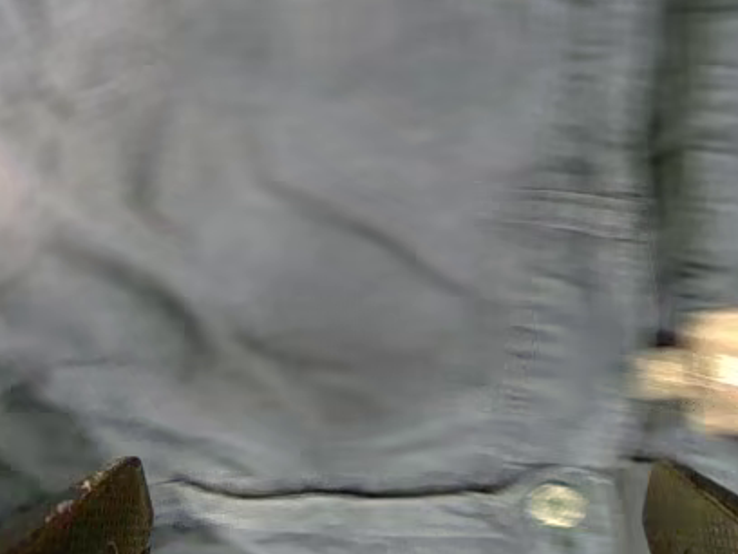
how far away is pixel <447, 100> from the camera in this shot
8.2 in.
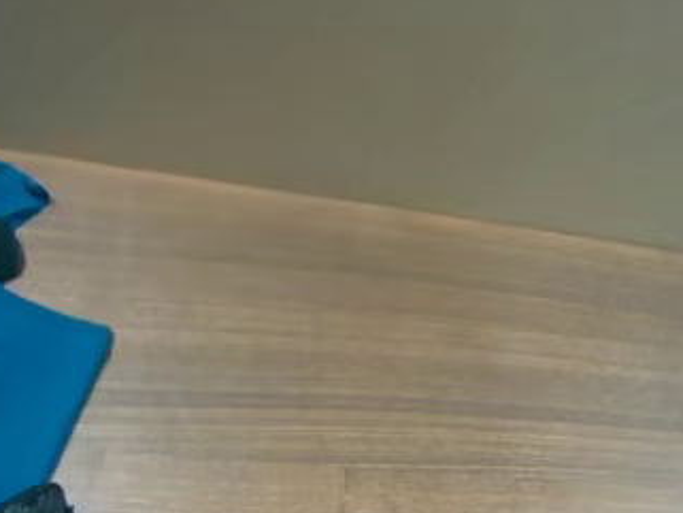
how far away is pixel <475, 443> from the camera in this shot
20.7 in.
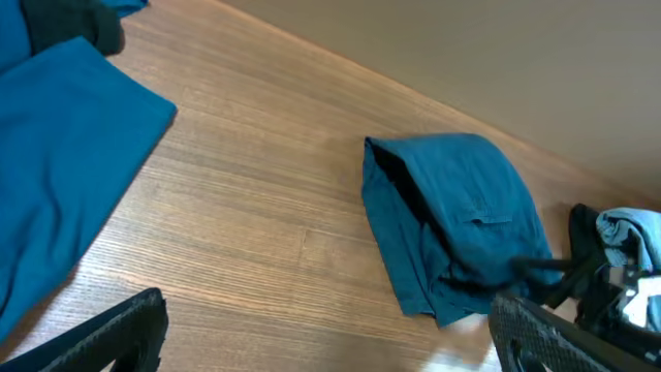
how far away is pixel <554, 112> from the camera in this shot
21.5 in.
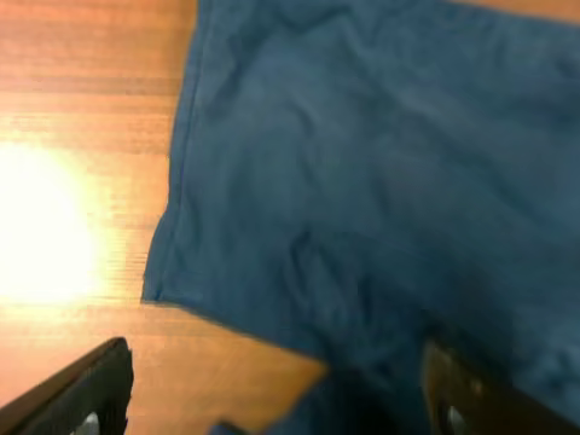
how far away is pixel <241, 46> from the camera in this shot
11.4 in.
